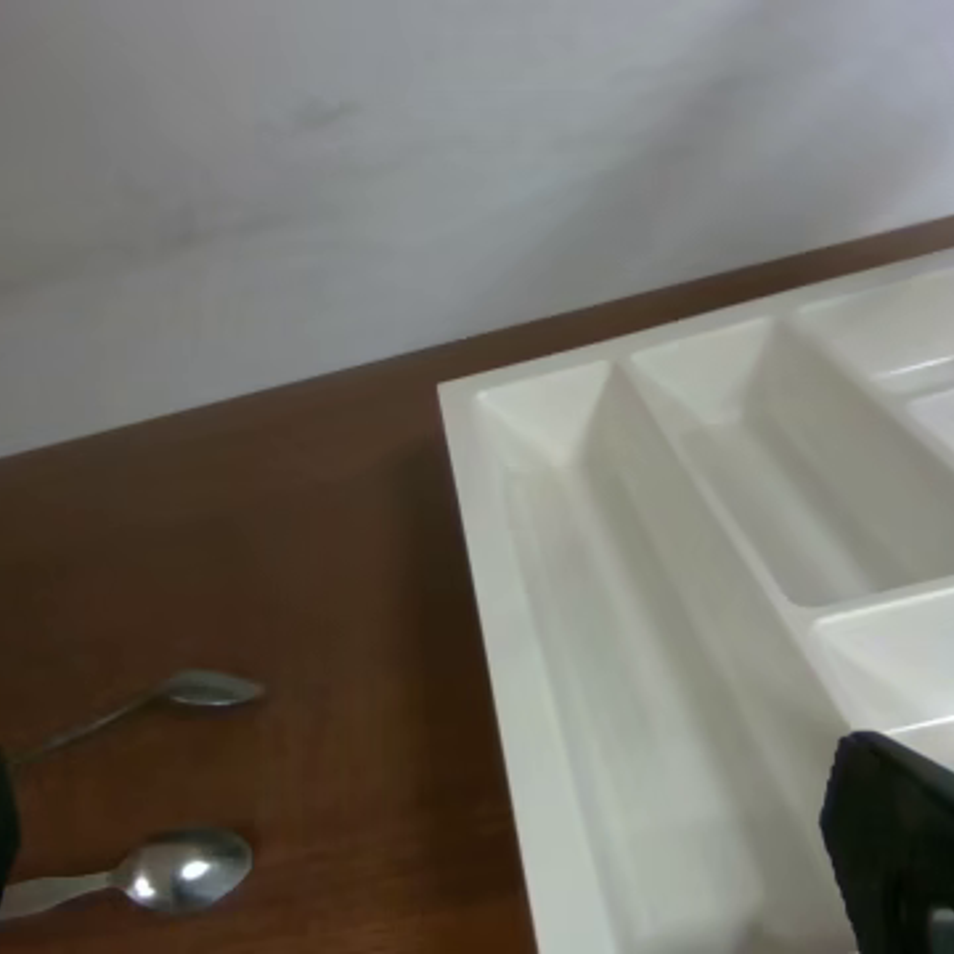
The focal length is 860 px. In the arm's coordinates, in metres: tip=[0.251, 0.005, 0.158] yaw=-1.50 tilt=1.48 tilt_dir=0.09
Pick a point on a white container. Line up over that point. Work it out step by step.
White container: pixel (867, 504)
Spot straight below the gripper: below the image
Error right in the image ≈ 0.149 m
Error up in the image ≈ 0.234 m
Image right, in the arm's axes = (cos(yaw), sin(yaw)) = (cos(-1.50), sin(-1.50)) = (0.071, -0.997)
Image up, in the arm's axes = (-sin(yaw), cos(yaw)) = (0.997, 0.071)
Move = error right * image right + error up * image up = 0.149 * (0.071, -0.997) + 0.234 * (0.997, 0.071) = (0.244, -0.132) m
Goal = tip + move = (0.251, 0.005) + (0.244, -0.132) = (0.495, -0.127) m
Length of the move = sqrt(0.244^2 + (-0.132)^2) = 0.277 m
Lined up to begin with (within 0.02 m)? 0.277 >= 0.02, so no
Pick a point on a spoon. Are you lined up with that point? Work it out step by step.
Spoon: pixel (186, 870)
Spot straight below the gripper: below the image
Error right in the image ≈ -0.119 m
Error up in the image ≈ 0.110 m
Image right, in the arm's axes = (cos(yaw), sin(yaw)) = (cos(-1.50), sin(-1.50)) = (0.071, -0.997)
Image up, in the arm's axes = (-sin(yaw), cos(yaw)) = (0.997, 0.071)
Move = error right * image right + error up * image up = -0.119 * (0.071, -0.997) + 0.110 * (0.997, 0.071) = (0.101, 0.126) m
Goal = tip + move = (0.251, 0.005) + (0.101, 0.126) = (0.352, 0.131) m
Length of the move = sqrt(0.101^2 + 0.126^2) = 0.161 m
Lined up (within 0.02 m)? 0.161 >= 0.02, so no
